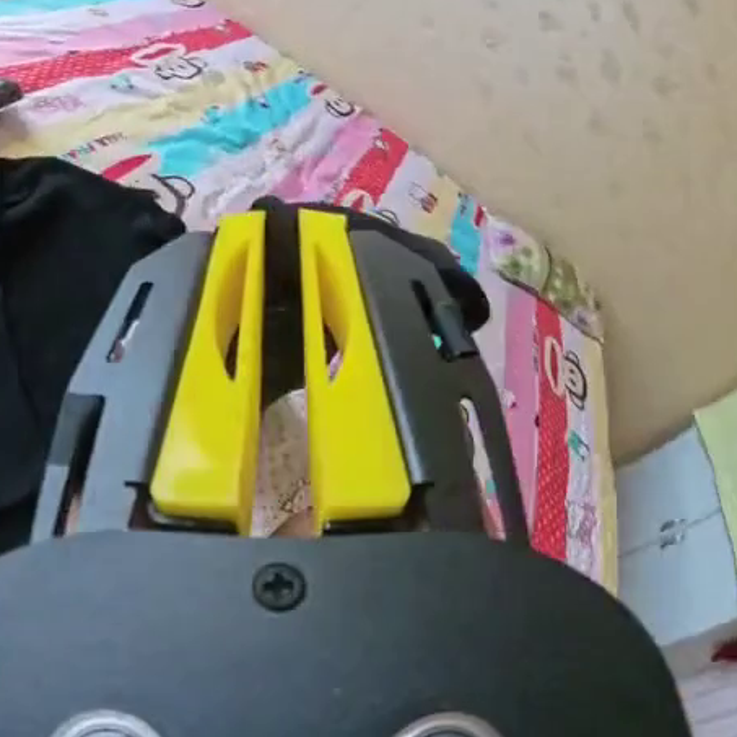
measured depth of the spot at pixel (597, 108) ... 1334 mm
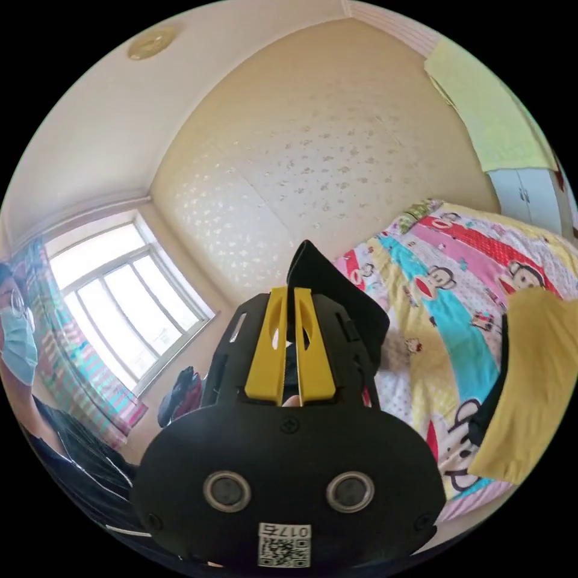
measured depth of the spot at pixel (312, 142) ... 1258 mm
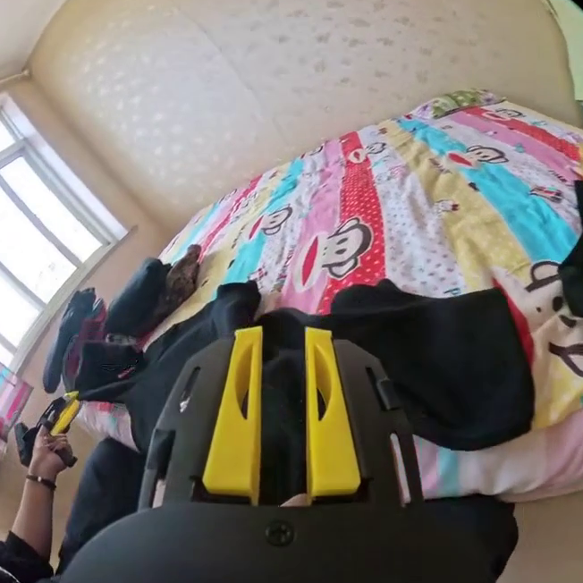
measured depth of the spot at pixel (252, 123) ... 1618 mm
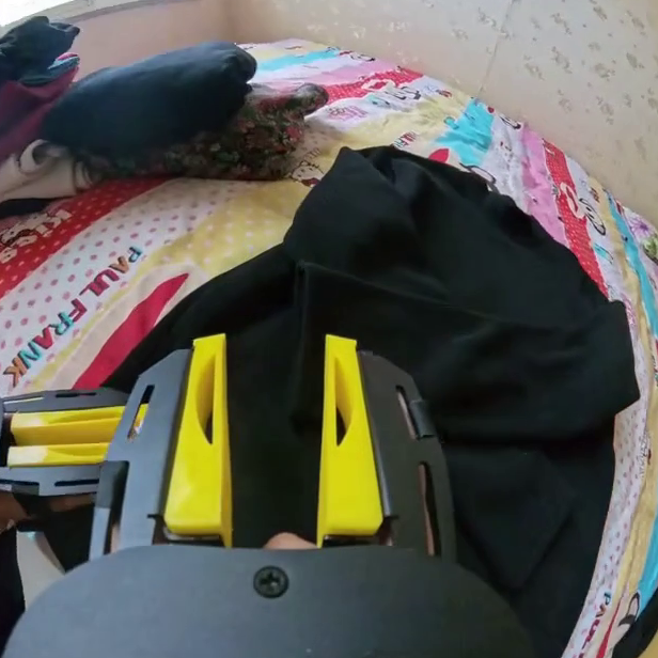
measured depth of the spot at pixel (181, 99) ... 292 mm
